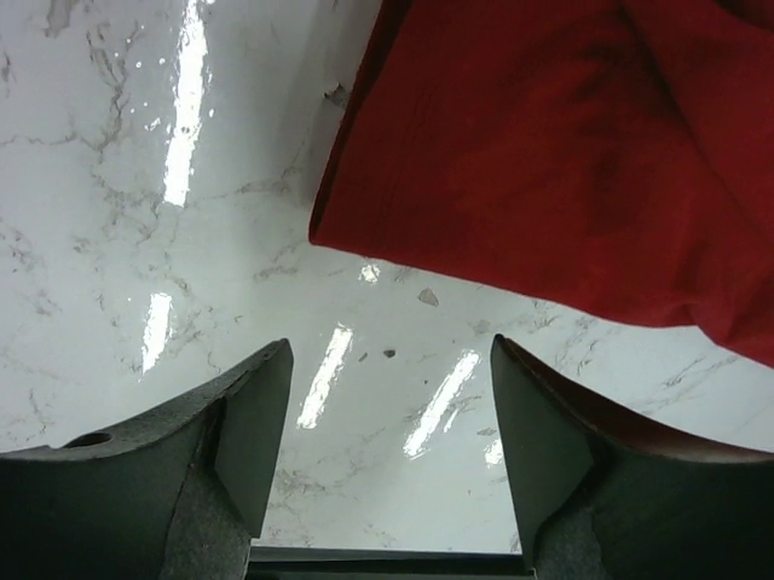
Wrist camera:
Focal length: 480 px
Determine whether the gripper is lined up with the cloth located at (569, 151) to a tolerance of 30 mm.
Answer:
nope
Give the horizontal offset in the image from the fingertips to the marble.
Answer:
left by 65 mm
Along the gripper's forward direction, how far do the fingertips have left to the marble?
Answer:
45 mm
